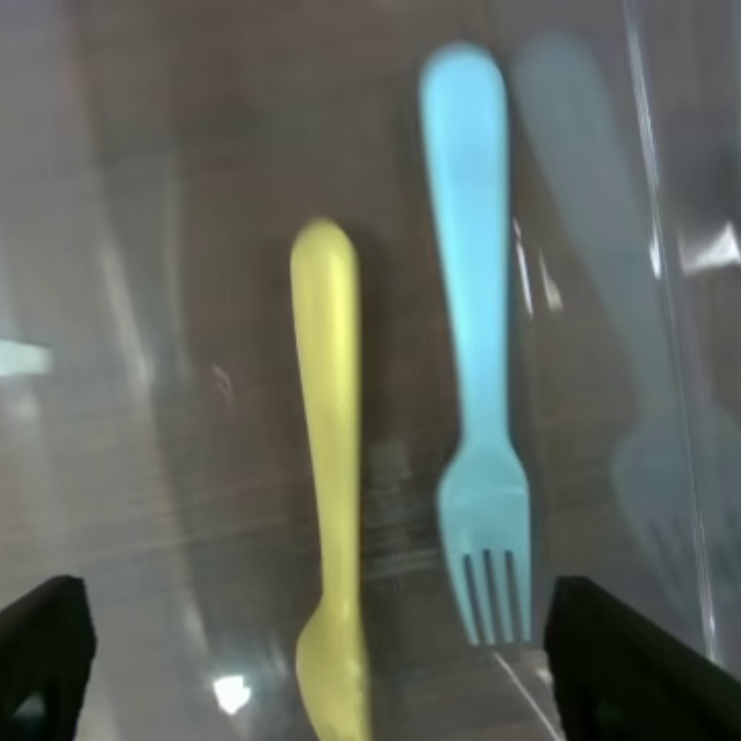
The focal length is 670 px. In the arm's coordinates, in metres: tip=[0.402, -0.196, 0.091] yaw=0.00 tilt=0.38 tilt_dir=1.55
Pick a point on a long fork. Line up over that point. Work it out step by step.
Long fork: at (464, 101)
Where the gripper would land: (320, 466)
Error right in the image ≈ 0.039 m
Error up in the image ≈ 0.100 m
Image right, in the arm's axes = (cos(yaw), sin(yaw)) = (cos(0.00), sin(0.00)) = (1.000, 0.000)
Image up, in the arm's axes = (-sin(yaw), cos(yaw)) = (0.000, 1.000)
Move = error right * image right + error up * image up = 0.039 * (1.000, 0.000) + 0.100 * (0.000, 1.000) = (0.039, 0.100) m
New position = tip + move = (0.402, -0.196) + (0.039, 0.100) = (0.441, -0.096) m
Length of the move = sqrt(0.039^2 + 0.100^2) = 0.107 m
Already lined up (within 0.02 m)? 0.107 >= 0.02, so no
